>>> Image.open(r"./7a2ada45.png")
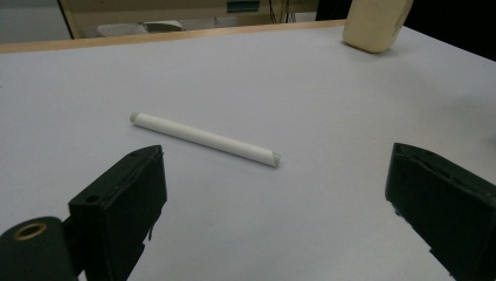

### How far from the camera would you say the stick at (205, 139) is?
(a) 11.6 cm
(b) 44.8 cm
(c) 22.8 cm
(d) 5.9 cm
c

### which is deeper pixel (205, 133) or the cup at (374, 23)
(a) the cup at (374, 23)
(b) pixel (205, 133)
a

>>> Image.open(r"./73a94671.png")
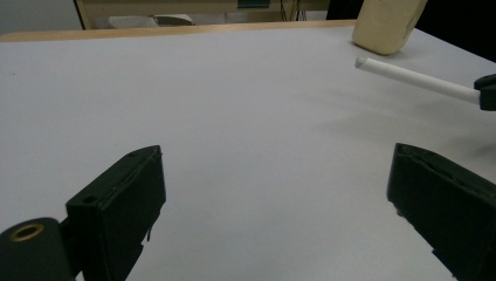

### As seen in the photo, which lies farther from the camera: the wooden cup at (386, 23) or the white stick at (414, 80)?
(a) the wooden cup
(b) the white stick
a

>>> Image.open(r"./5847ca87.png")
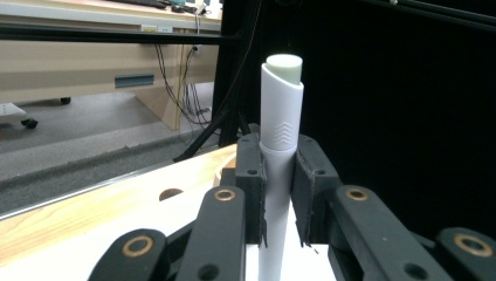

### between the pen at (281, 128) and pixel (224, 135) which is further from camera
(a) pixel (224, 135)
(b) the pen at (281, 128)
a

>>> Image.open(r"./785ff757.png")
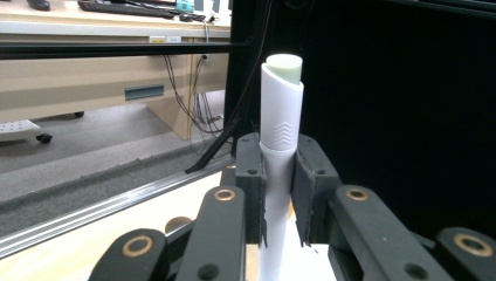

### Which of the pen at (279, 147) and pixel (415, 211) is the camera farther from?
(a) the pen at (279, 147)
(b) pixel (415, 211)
b

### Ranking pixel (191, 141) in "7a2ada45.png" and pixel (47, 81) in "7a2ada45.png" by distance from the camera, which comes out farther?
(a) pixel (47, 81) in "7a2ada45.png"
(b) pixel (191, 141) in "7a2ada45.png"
a

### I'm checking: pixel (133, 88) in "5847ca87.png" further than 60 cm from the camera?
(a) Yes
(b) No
a

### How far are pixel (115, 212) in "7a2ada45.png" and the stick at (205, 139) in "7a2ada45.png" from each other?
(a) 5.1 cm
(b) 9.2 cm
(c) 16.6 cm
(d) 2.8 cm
c

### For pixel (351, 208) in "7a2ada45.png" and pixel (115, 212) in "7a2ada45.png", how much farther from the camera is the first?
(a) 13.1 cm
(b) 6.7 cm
a

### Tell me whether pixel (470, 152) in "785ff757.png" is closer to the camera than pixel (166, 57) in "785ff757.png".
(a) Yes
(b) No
a

